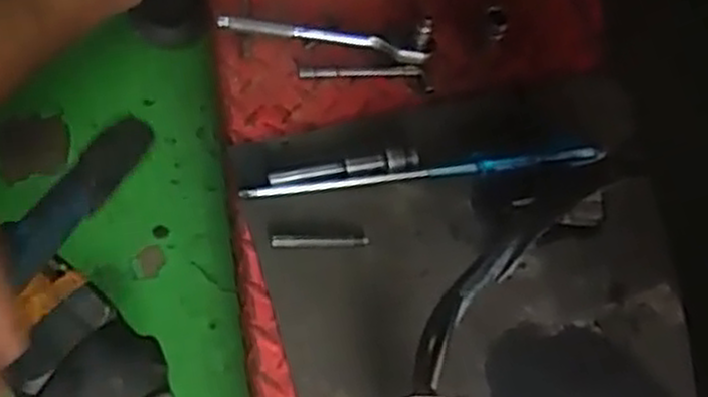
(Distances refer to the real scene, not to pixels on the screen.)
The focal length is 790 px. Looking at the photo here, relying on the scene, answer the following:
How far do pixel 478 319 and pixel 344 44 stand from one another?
263mm

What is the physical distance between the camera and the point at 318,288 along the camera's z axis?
615 mm

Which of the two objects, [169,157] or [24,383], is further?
[169,157]

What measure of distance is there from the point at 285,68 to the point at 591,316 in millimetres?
313

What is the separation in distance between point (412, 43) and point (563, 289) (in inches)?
9.27

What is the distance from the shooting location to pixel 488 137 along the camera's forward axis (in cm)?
68.5

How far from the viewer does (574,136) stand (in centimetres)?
68.3

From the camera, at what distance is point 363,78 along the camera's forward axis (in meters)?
0.710

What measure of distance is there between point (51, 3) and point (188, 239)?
26.2cm

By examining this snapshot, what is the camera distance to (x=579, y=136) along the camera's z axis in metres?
0.683

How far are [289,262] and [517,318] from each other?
17.2cm

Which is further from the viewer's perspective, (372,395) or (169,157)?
(169,157)

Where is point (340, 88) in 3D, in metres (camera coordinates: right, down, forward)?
(-0.012, -0.098, 0.705)

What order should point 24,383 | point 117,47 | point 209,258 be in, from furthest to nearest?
point 117,47
point 209,258
point 24,383

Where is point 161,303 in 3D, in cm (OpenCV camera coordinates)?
(-18.3, 10.0, 74.3)

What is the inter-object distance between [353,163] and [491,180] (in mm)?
111

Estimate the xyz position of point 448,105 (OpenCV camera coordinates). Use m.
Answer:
(0.079, -0.082, 0.704)

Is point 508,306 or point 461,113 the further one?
point 461,113

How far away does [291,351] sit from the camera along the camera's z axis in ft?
1.956

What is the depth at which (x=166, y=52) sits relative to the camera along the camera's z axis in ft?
2.845

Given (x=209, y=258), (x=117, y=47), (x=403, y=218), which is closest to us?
(x=403, y=218)

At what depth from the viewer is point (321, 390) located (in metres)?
0.587

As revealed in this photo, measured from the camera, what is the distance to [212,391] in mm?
713
